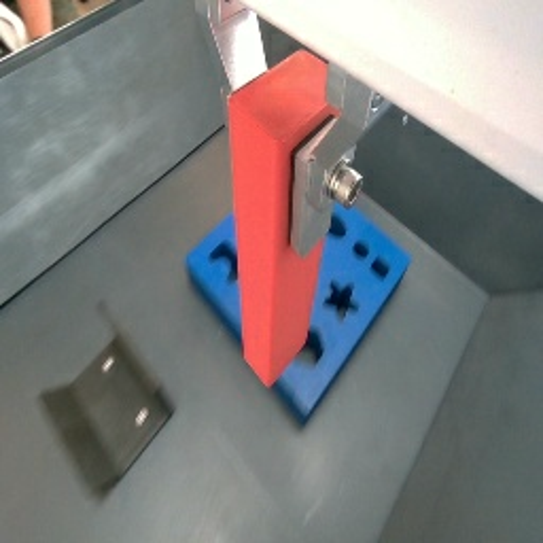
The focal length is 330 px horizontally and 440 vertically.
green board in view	No.
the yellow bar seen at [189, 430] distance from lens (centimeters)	Not in this picture.
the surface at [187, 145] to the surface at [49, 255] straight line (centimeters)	26.8
